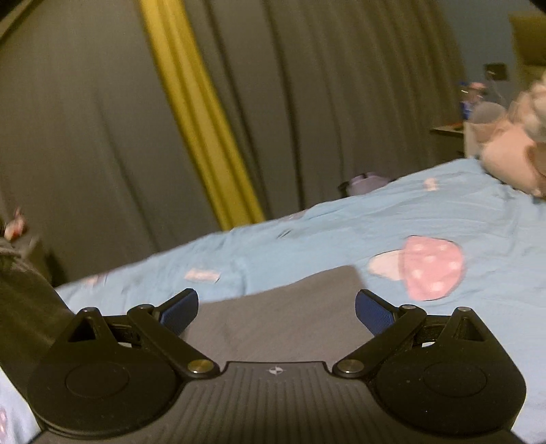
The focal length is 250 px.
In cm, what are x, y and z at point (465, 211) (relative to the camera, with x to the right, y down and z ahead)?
(33.8, -4.1, 36.8)

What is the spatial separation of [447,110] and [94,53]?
6.437ft

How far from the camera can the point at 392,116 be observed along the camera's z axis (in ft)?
3.646

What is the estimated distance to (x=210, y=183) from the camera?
1193mm

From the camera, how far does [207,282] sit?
0.444 m

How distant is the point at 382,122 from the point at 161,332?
4.398 ft

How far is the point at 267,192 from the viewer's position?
1.273 m

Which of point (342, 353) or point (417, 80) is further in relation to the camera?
point (417, 80)

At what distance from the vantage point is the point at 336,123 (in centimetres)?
115.1

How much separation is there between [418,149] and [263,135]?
82.3 cm

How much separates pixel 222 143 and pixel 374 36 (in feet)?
3.131

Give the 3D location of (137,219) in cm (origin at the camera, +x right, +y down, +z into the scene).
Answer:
(-77.7, -8.0, 126.7)

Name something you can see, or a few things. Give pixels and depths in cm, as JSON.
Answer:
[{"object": "bed", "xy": [341, 246], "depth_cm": 42.1}, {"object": "grey curtain", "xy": [85, 137], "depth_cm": 104.1}]

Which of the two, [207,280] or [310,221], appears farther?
[310,221]

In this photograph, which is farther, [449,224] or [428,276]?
[449,224]

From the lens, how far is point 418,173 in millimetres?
580

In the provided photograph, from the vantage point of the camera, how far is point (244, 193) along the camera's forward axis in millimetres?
1206

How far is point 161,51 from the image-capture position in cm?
90.6
